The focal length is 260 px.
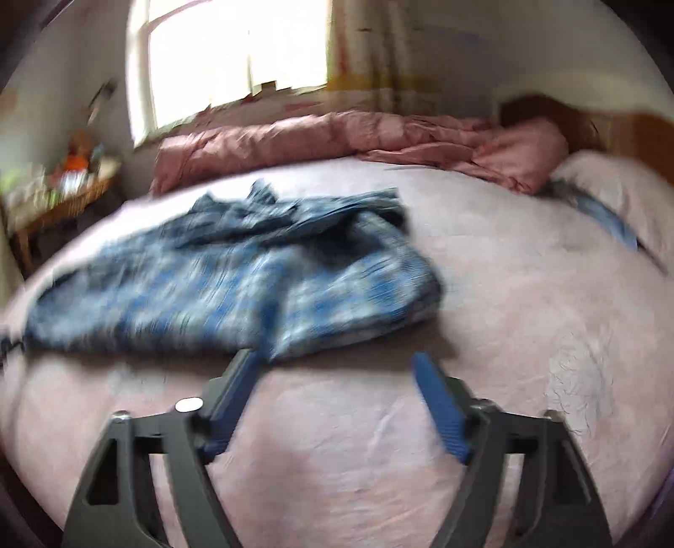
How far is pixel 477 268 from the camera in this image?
235mm

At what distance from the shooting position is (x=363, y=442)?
4.55 inches

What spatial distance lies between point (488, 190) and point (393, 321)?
1.746ft

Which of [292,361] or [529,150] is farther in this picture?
[529,150]

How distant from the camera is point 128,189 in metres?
1.241

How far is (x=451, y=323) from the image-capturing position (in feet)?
0.566

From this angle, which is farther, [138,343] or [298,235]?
[298,235]

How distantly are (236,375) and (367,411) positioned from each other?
3.04 inches

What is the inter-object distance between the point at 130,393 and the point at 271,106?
1.428m

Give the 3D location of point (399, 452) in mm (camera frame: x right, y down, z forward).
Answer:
(33, 84, 108)

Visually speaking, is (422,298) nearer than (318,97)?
Yes

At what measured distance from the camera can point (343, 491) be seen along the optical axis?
94 millimetres

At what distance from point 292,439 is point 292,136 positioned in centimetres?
109.0

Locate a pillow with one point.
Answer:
(611, 198)

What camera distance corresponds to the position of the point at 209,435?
0.208 ft

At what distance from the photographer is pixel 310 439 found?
0.390ft

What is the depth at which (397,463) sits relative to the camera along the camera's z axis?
0.104m

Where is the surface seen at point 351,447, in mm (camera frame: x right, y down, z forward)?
(9, 82, 114)
